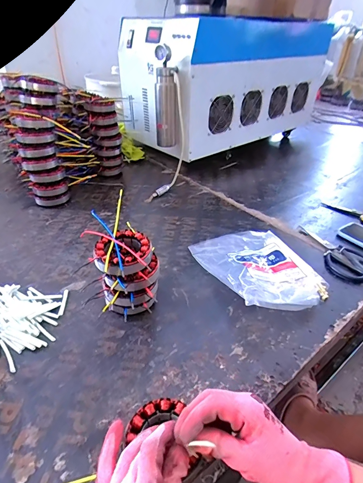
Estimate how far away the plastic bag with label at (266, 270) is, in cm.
60.0
